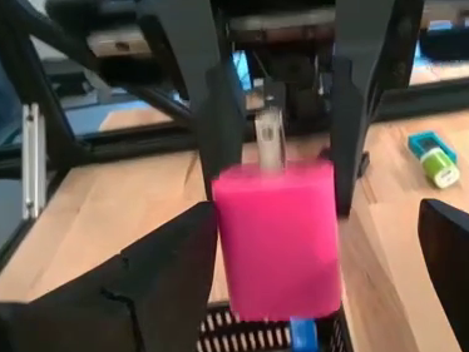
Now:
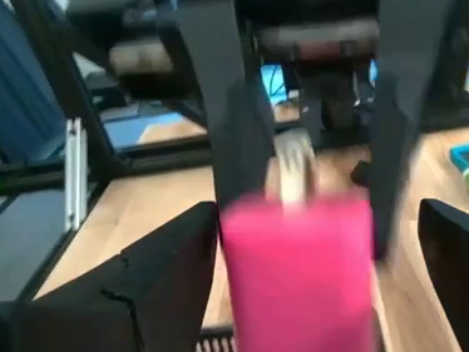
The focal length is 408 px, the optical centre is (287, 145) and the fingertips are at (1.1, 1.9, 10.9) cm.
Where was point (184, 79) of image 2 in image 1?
[161, 65]
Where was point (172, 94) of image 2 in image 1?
[147, 79]
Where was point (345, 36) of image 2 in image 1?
[307, 23]
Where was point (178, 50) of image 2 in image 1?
[157, 37]
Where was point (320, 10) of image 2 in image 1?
[284, 0]
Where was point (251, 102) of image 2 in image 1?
[227, 83]
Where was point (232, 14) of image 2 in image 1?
[207, 4]
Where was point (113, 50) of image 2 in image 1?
[91, 38]
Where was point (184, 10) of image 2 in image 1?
[162, 0]
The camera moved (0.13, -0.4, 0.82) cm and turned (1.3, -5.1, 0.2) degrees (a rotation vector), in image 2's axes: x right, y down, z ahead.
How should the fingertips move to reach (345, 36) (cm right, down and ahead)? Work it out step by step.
Same point in image 1: (307, 23)
Lens distortion: small
Without the rotation = (307, 23) rotated by (-1.3, 5.1, -0.2) degrees = (343, 32)
Shift in y = 32 - 36 = -4 px, too small to triangulate
Depth ≈ 14.9 cm
Right of the camera = (x - centre x) × depth / focal length = (345 - 287) × 14.9 / 408 = 2.1 cm
Down from the camera = (y - centre y) × depth / focal length = (36 - 145) × 14.9 / 408 = -4.0 cm
Offset = (right, down, depth) - fingertips = (2.1, -4.0, 14.9) - (1.1, 1.9, 10.9) = (1.0, -5.9, 4.0) cm
Between the fingers? no
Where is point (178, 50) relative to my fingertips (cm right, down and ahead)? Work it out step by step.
Same point in image 1: (157, 37)
Lens distortion: too large to triangulate
Depth ≈ 13.3 cm
Right of the camera = (x - centre x) × depth / focal length = (178 - 287) × 13.3 / 408 = -3.6 cm
Down from the camera = (y - centre y) × depth / focal length = (50 - 145) × 13.3 / 408 = -3.1 cm
Offset = (right, down, depth) - fingertips = (-3.6, -3.1, 13.3) - (1.1, 1.9, 10.9) = (-4.7, -5.0, 2.4) cm
Between the fingers? no
